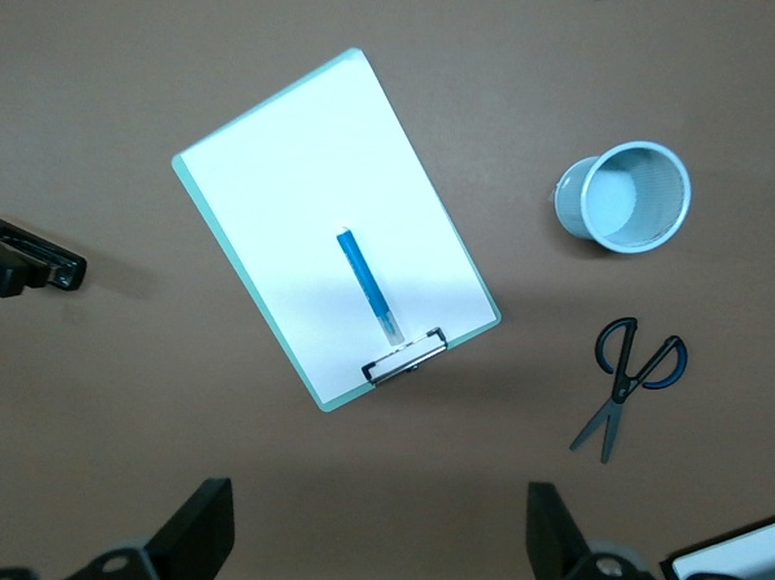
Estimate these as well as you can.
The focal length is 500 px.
- Tell me how the hand must move, in its own frame, to be at the blue marker located at (346, 240).
a: left by 2.3 inches / up by 3.6 inches / forward by 13.9 inches
b: right by 2.3 inches / up by 3.6 inches / forward by 13.9 inches
c: left by 2.3 inches / down by 3.6 inches / forward by 13.9 inches
d: right by 2.3 inches / down by 3.6 inches / forward by 13.9 inches
- a
- How much approach distance remains between the fingertips and the scissors located at (626, 385)?
a: 6.9 inches
b: 29.4 inches
c: 14.3 inches
d: 3.4 inches
- c
- In this wrist-cam shot, is the scissors located at (626, 385) on the left or the right side of the fingers?
a: left
b: right
- b
